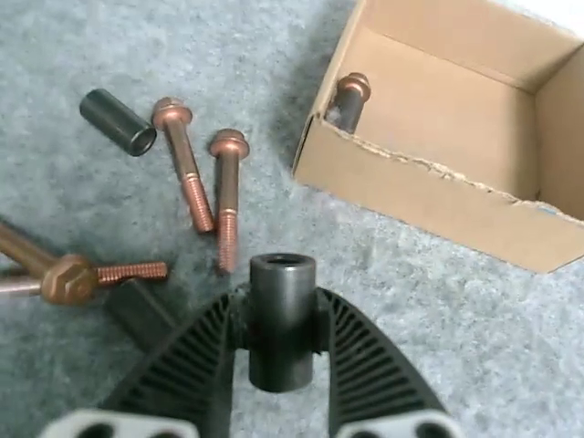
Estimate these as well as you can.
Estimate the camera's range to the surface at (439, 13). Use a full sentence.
From the lens, the surface at (439, 13) is about 10.7 inches away.

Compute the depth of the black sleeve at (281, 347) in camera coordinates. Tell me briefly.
The depth of the black sleeve at (281, 347) is 4.4 inches.

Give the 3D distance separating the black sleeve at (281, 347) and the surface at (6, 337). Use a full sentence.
The black sleeve at (281, 347) and the surface at (6, 337) sit about 4.4 inches from each other.

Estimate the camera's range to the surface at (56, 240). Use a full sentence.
In camera coordinates, the surface at (56, 240) has a depth of 6.8 inches.

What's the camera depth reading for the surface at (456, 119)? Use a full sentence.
As far as I can tell, the surface at (456, 119) is 10.7 inches from the camera.

